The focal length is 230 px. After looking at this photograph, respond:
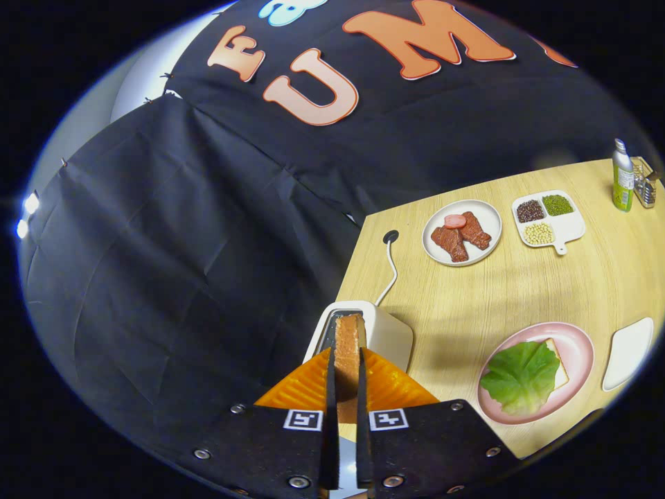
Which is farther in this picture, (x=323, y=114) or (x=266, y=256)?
(x=266, y=256)

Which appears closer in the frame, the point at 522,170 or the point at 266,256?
the point at 522,170

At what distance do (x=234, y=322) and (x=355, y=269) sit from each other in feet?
1.698

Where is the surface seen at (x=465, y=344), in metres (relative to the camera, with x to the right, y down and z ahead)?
(0.235, 0.193, 0.322)

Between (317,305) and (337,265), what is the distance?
0.240 metres

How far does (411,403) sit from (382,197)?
97.4 centimetres

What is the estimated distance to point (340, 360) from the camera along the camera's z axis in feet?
0.398

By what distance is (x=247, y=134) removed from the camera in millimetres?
859

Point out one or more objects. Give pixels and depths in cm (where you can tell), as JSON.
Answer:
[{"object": "green lettuce leaf", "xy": [519, 375], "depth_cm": 19.1}, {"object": "white toaster", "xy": [386, 333], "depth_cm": 33.0}, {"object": "light wooden desk", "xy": [521, 285], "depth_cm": 30.8}, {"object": "empty white tray", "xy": [629, 353]}, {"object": "pink round plate", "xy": [580, 354]}]

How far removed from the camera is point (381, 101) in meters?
0.520

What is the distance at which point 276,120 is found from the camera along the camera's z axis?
2.432 feet

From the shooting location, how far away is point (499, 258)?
0.377 meters

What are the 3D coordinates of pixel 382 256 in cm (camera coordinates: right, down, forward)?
(14.3, 2.4, 64.6)

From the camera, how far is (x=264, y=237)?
0.924 meters

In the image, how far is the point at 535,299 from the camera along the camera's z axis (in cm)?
26.8

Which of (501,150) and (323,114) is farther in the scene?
(323,114)

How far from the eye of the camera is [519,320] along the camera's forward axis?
0.889 feet

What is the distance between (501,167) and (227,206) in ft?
3.304
